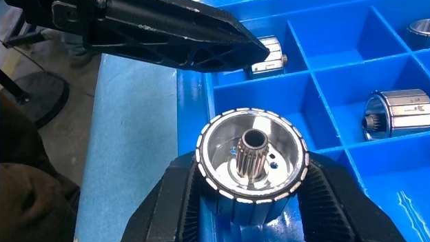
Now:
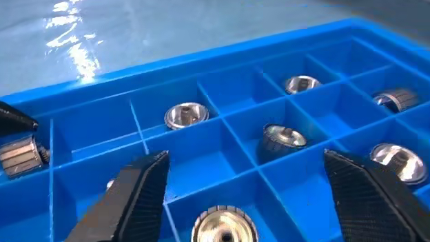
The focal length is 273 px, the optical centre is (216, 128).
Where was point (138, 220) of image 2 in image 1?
on the gripper
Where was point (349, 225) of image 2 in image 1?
on the gripper
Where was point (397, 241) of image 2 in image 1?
on the gripper
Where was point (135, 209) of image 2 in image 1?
on the gripper
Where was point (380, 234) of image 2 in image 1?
on the gripper
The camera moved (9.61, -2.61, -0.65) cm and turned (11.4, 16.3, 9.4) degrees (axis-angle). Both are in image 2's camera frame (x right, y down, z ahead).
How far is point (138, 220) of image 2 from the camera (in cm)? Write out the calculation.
Match in image 1: it moves with the camera, so can't triangulate
Estimated depth ≈ 6.9 cm
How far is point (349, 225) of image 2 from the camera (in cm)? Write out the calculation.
Match in image 1: it moves with the camera, so can't triangulate
Estimated depth ≈ 8.5 cm
